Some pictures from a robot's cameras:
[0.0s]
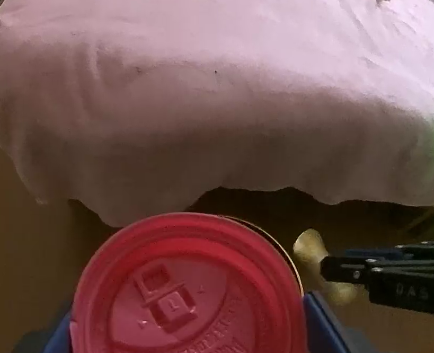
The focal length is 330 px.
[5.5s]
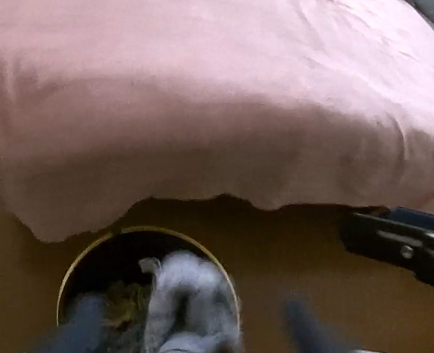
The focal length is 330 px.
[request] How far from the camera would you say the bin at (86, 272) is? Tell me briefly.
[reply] 40.3 centimeters, roughly.
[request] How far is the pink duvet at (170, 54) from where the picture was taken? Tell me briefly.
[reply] Around 35.1 centimeters.
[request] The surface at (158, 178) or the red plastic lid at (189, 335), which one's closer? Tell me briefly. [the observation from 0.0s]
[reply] That's the red plastic lid at (189, 335).
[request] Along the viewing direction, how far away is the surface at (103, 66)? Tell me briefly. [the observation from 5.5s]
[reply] I'd say 31.0 centimeters.
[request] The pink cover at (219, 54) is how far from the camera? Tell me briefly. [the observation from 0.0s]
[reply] Estimated at 34.7 centimeters.
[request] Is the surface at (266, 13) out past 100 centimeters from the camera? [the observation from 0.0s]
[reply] no
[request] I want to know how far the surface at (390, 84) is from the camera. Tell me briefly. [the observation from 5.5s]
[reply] Looks like 56.0 centimeters.
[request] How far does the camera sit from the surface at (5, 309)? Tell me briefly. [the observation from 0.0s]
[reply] Somewhere near 48.7 centimeters.
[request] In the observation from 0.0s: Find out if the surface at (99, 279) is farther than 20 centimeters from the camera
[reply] no
